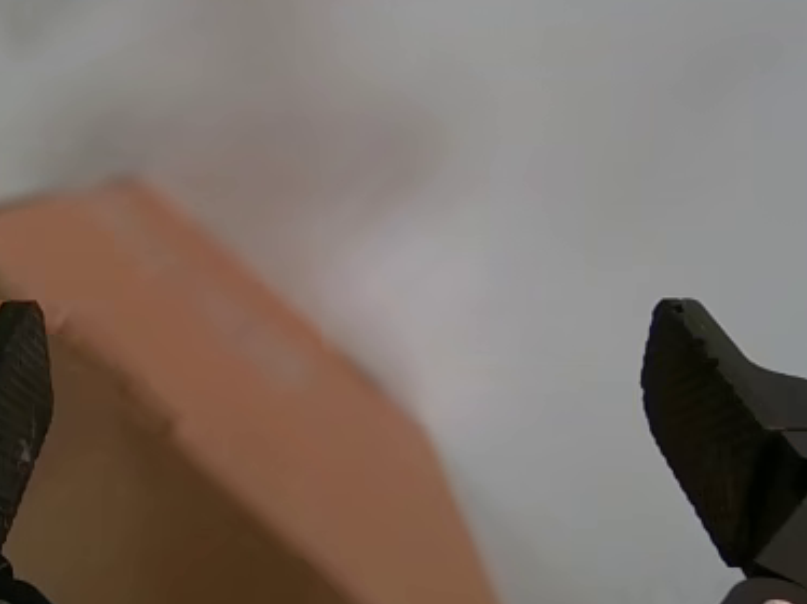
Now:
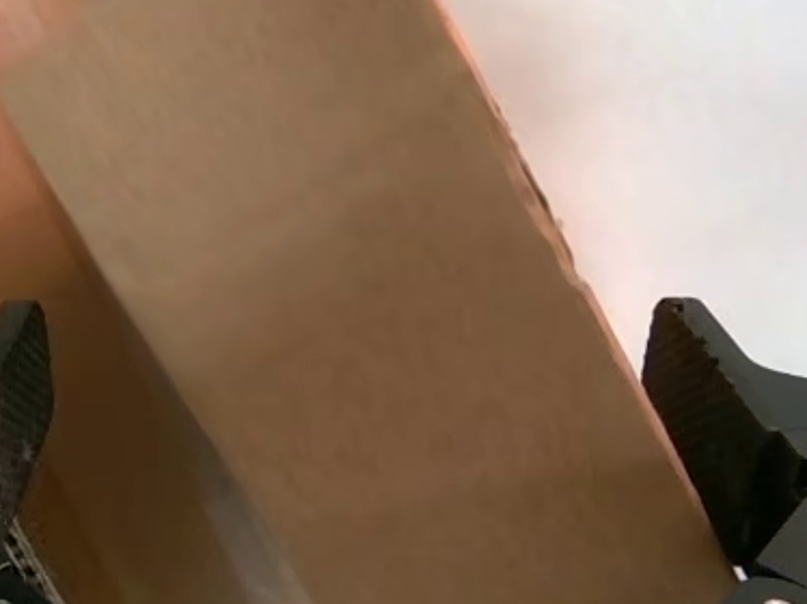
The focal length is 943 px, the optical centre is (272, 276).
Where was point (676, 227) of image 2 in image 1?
[452, 303]
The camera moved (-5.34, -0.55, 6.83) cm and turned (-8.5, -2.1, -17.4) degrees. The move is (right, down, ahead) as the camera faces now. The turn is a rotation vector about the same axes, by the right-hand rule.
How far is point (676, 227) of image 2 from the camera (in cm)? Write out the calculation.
Same point in image 1: (452, 303)
Lens distortion: small
Without the rotation = (452, 303) rotated by (8.5, 2.1, 17.4) degrees = (493, 223)
Parallax in x = 493 - 676 = -183 px
Pixels from centre = 493 - 272 = 221 px
Depth = (focal length * move right - pixels from centre * move ahead) / parallax = (943 * (-5.34) - 221 * 6.83) / (-183) = (-5035.62 - 1509.43) / (-183) = -6545.05 / (-183) = 35.8 cm
